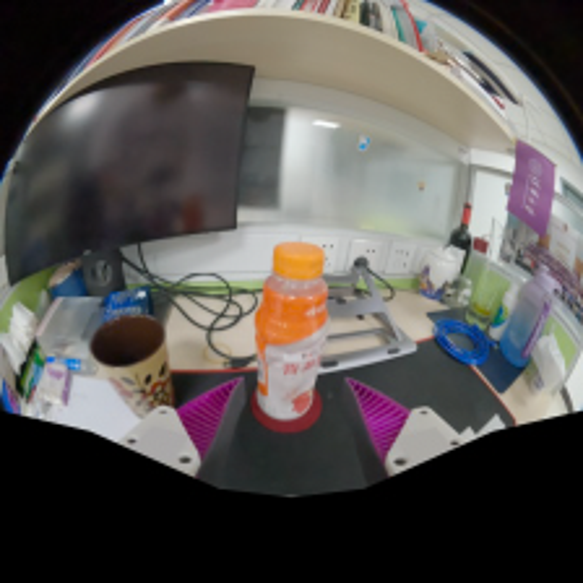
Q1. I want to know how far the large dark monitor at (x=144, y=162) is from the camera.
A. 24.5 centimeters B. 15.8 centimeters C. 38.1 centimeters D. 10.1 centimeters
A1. A.

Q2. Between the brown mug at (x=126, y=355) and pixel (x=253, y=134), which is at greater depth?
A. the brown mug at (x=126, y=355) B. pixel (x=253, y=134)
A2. B.

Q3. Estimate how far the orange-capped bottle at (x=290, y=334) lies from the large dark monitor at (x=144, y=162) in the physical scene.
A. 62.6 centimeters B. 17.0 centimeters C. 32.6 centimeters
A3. C.

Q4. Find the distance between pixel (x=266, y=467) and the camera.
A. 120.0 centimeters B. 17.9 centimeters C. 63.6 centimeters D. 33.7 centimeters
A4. B.

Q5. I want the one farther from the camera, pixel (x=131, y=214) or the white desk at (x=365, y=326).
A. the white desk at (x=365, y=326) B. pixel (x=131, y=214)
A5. A.

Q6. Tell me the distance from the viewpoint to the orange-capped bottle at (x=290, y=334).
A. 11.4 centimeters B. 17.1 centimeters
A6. B.

